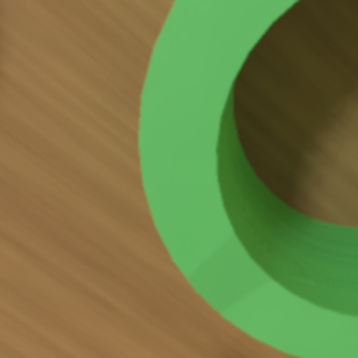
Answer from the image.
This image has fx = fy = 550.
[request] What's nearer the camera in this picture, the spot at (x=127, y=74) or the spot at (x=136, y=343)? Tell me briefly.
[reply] The nearer one is the spot at (x=127, y=74).
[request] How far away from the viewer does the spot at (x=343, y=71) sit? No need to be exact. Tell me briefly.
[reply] It's about 15cm away.
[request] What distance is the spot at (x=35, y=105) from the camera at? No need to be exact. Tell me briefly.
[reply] Close to 17cm.
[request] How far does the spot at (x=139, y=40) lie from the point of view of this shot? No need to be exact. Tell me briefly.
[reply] Maybe 15cm.
